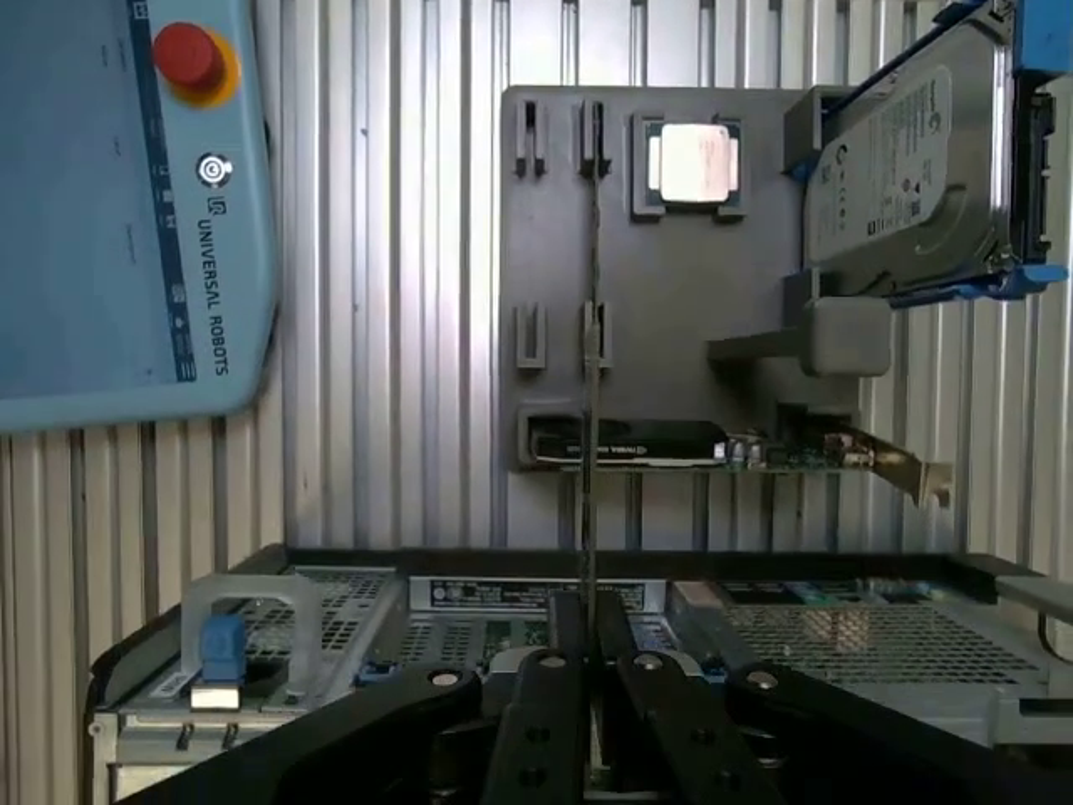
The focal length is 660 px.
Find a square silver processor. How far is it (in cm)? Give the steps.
Pixel: (691, 155)
Edges: (647, 164), (738, 164)
Size in the image = 738 - 647 = 91 px
Physical size ~ 5.0 cm
Depth = focal length * physical size / size in the image = 660 * 5.0 / 91 = 36.3 cm
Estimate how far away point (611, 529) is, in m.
0.386
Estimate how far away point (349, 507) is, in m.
0.378
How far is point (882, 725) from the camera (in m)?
0.086
